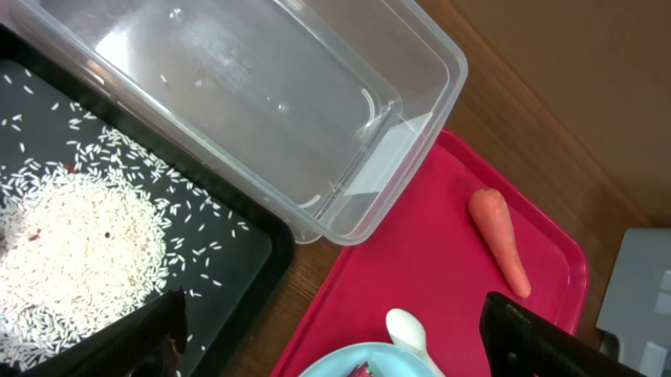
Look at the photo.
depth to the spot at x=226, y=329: 27.0 centimetres
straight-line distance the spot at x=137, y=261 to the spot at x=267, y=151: 13.4 centimetres
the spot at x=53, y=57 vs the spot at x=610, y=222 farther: the spot at x=610, y=222
